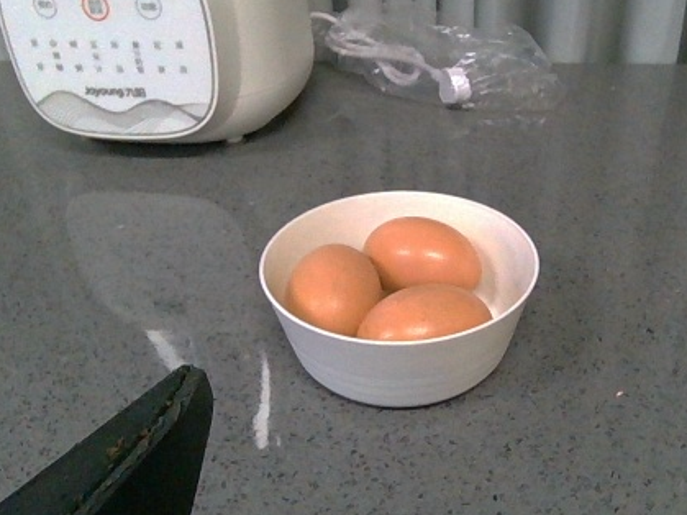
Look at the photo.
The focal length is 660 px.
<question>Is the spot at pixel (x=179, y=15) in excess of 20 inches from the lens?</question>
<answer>no</answer>
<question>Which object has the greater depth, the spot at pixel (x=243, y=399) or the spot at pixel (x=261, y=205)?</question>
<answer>the spot at pixel (x=261, y=205)</answer>
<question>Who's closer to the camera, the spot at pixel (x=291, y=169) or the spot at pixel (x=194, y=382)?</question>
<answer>the spot at pixel (x=194, y=382)</answer>
